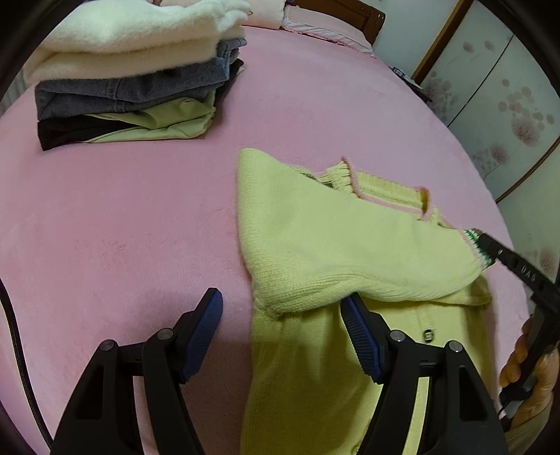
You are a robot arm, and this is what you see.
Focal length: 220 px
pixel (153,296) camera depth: 0.113 m
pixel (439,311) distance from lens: 0.157 m
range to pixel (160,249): 0.130 m
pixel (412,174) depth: 0.269 m
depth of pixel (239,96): 0.249 m
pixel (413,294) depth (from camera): 0.138 m
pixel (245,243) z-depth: 0.129 m
